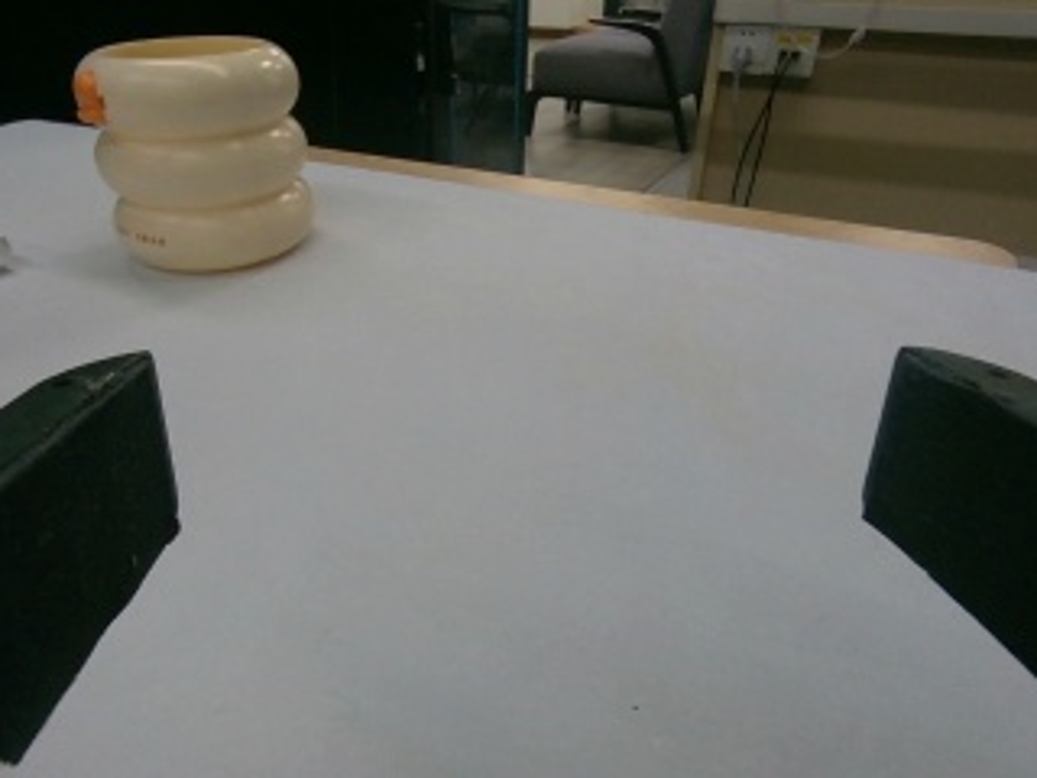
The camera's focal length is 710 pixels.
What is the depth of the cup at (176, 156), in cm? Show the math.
Actual span ≈ 9.7 cm
Endpoints: (98, 164), (305, 143)
Span in pixels = sqrt((305 - 98)^2 + (164 - 143)^2) = 208 px
Depth = focal length * actual span / span in pixels = 710 * 9.7 / 208 = 33.1 cm
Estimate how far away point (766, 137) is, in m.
1.421
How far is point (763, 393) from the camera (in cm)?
25.5
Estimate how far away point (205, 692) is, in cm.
15.8
